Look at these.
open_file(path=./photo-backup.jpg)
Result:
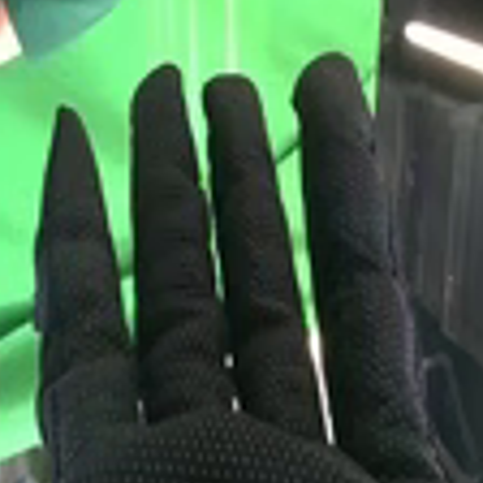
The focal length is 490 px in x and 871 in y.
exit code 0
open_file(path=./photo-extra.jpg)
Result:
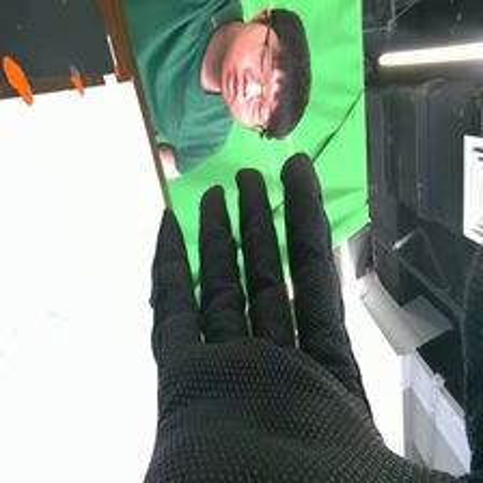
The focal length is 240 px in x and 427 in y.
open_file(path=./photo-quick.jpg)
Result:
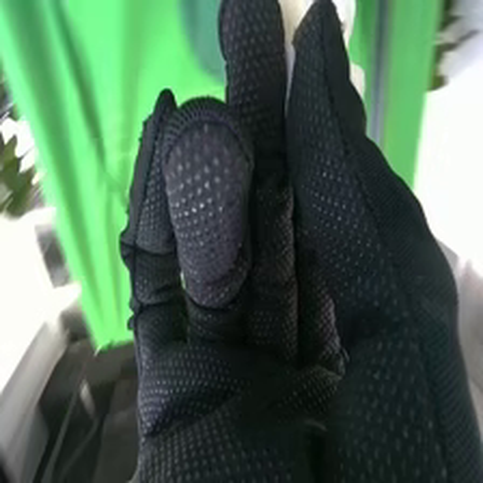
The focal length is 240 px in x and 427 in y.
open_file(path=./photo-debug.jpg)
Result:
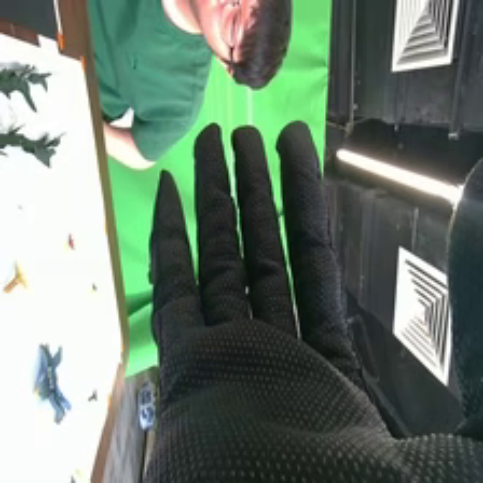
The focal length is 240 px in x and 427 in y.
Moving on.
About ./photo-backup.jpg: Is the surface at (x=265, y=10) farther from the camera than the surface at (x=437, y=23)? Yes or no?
no
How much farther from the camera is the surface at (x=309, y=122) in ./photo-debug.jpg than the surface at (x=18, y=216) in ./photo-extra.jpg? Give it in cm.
115 centimeters
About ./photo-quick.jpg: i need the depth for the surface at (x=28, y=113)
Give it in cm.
82 centimeters
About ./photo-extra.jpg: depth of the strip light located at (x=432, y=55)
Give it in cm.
146 centimeters
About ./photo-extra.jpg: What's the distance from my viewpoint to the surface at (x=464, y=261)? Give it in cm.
170 centimeters
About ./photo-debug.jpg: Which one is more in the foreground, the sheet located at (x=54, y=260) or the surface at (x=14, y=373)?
the surface at (x=14, y=373)
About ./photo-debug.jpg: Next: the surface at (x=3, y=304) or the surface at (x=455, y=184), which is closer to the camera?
the surface at (x=3, y=304)
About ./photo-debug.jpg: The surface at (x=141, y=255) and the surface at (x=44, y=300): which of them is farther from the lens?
the surface at (x=141, y=255)
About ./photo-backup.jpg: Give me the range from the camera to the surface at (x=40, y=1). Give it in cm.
84 centimeters
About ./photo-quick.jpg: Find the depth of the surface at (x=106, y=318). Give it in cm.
106 centimeters
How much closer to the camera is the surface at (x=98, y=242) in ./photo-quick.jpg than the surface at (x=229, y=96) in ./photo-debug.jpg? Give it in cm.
23 centimeters
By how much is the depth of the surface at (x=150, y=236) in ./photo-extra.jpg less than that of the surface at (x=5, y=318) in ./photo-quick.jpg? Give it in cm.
134 centimeters
